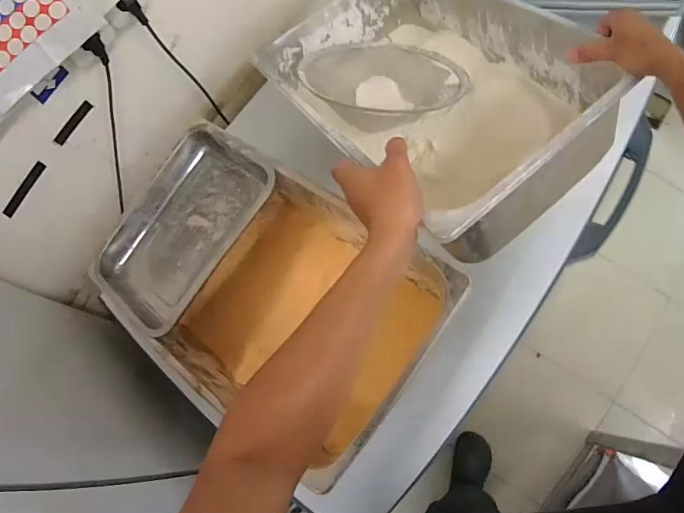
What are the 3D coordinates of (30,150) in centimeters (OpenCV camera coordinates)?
(-52.4, -16.7, 66.1)

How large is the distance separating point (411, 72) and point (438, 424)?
0.556 m

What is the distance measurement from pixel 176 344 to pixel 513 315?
0.498 metres

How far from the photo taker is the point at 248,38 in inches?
35.48

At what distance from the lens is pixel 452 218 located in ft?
1.349

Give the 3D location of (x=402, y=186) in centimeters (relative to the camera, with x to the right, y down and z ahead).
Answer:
(5.4, -6.3, 42.5)

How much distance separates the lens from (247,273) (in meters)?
0.753

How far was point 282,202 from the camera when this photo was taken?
0.757 metres

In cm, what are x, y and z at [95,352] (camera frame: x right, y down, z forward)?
(-46.1, 18.5, 79.6)

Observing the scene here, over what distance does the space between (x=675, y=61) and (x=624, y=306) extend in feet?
4.128

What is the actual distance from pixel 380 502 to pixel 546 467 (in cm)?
93.0

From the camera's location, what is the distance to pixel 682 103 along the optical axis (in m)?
0.334

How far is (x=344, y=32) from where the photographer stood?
0.778m

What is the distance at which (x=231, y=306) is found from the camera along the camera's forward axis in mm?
750

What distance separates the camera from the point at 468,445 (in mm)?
1352

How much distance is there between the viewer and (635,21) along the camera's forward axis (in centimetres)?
39.5
